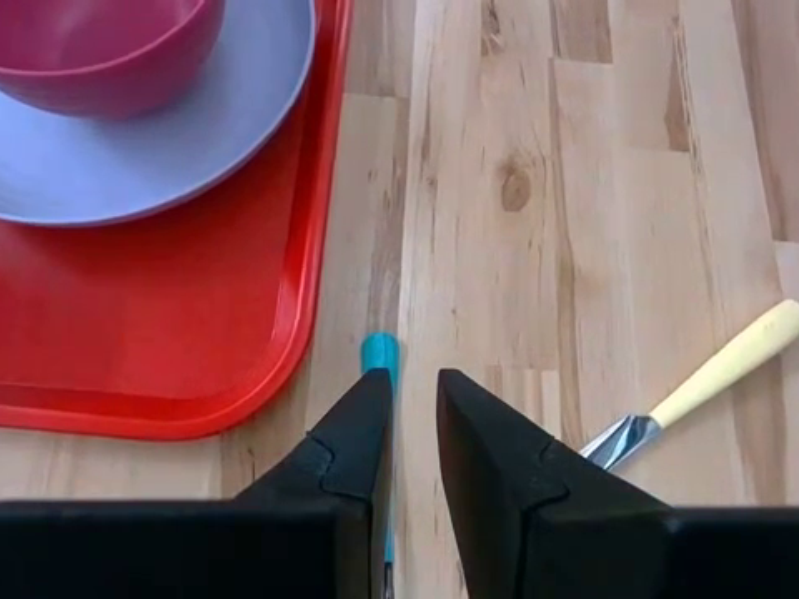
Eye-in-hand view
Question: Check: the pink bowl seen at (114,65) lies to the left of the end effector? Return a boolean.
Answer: true

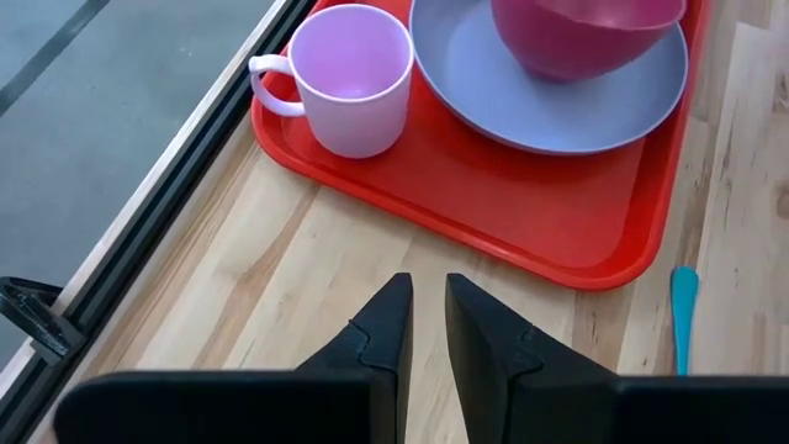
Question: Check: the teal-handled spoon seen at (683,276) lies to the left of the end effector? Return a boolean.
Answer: false

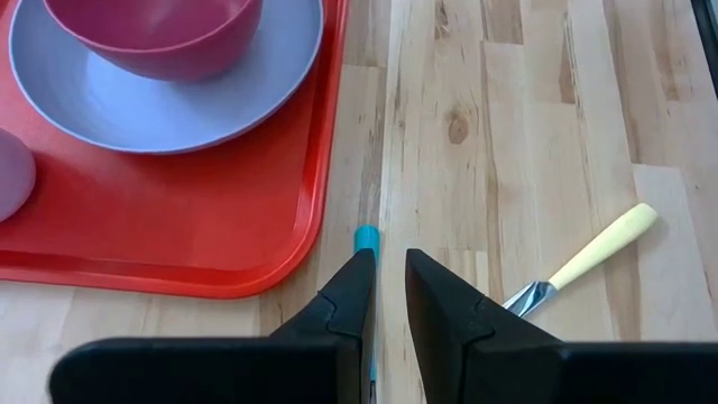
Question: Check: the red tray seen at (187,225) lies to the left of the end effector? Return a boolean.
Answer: true

